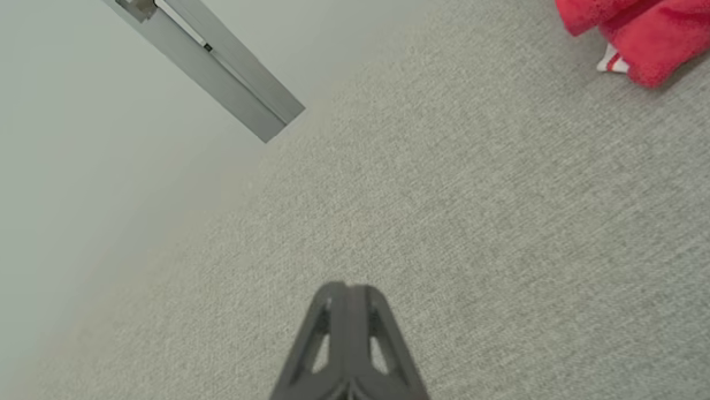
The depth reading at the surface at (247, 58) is 0.72 meters.
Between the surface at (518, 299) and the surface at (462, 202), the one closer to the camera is the surface at (518, 299).
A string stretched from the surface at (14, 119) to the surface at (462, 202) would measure 0.68 meters.
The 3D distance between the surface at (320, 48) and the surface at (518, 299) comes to 0.58 meters.
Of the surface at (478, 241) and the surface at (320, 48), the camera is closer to the surface at (478, 241).
